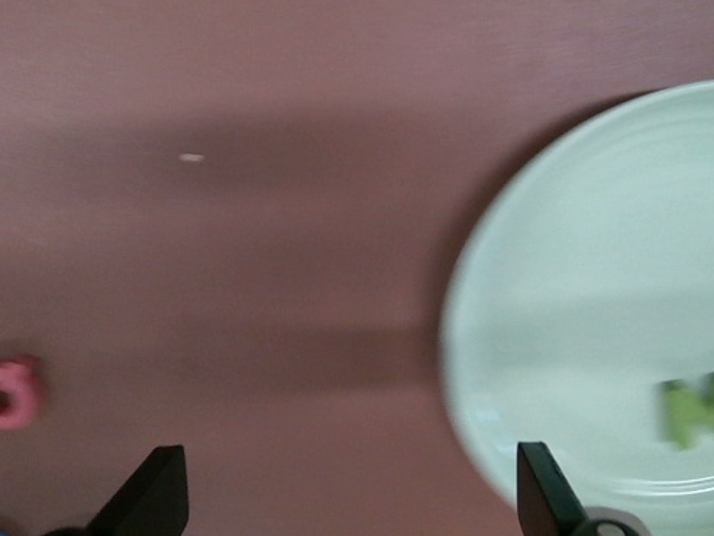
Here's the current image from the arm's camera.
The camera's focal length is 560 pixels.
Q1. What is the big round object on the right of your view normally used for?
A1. It is a plate, normally used for holding or serving food.

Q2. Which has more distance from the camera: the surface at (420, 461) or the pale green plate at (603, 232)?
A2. The surface at (420, 461), it's more distant.

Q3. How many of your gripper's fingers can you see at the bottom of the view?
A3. Two gripper fingers are visible.

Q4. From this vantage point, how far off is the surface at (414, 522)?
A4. Estimated at 27.1 centimetres.

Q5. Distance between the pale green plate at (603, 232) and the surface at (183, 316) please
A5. They're about 18.1 centimetres apart.

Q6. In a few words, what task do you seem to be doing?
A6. Moving small objects on a tabletop

